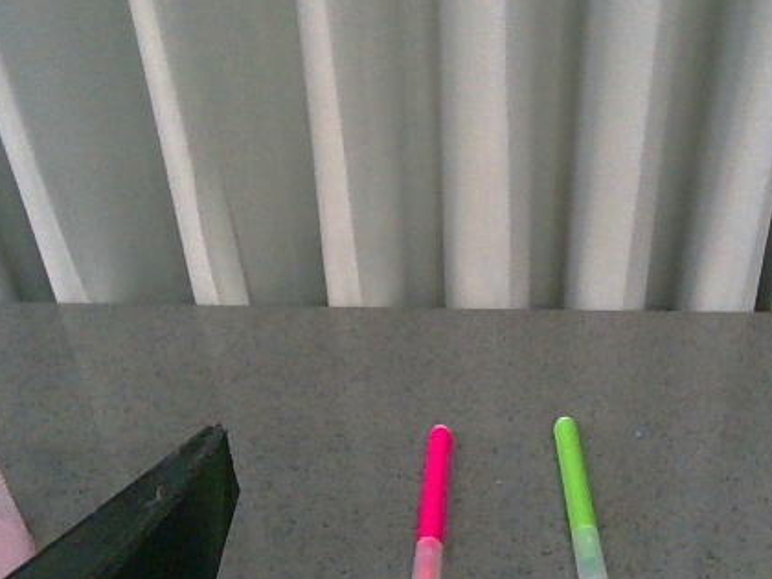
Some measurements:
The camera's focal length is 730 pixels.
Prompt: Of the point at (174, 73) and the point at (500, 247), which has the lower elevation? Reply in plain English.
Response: The one that's lower is the point at (500, 247).

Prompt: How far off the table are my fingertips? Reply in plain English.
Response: To bring its tips level with the table, the hand must descend 26.7 centimeters.

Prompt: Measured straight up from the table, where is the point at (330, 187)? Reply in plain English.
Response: The point at (330, 187) is 11.9 centimeters above the table.

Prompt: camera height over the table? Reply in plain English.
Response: The camera is 33.5 centimeters above the table.

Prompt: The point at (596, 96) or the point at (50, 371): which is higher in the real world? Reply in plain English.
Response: The one that's higher is the point at (596, 96).

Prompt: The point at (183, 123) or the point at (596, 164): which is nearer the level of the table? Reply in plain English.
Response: Of the point at (183, 123) and the point at (596, 164), the point at (596, 164) is lower.

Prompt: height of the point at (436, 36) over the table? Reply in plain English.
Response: The point at (436, 36) is 23.0 centimeters above the table.

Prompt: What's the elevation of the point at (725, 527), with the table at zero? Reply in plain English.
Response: Measured up from the table, the point at (725, 527) is at 0.0 centimeters.

